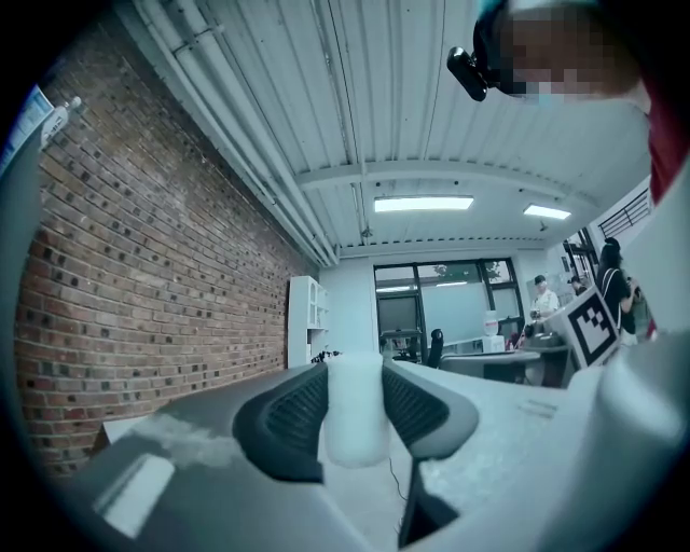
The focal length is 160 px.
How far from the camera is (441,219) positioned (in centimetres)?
240.5

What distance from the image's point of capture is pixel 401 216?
237.9 cm

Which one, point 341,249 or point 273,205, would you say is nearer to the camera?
point 273,205

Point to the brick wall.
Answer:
(162, 302)

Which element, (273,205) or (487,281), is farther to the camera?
(487,281)

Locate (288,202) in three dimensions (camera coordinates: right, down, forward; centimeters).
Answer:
(-62.6, -80.1, 154.2)

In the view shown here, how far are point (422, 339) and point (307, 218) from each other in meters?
2.864

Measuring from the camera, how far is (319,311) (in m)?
2.312

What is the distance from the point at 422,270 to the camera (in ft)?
10.725

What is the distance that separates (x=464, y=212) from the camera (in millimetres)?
2201

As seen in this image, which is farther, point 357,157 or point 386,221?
point 386,221

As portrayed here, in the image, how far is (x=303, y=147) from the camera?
4.327 ft

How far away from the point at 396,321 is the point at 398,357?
2.263ft

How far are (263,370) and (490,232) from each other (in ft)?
14.181

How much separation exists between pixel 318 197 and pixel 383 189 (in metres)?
0.841

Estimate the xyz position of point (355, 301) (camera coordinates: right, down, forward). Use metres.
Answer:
(0.123, 0.416, 2.976)

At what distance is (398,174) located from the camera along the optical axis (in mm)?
1419

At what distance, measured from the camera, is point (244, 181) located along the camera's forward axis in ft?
4.077
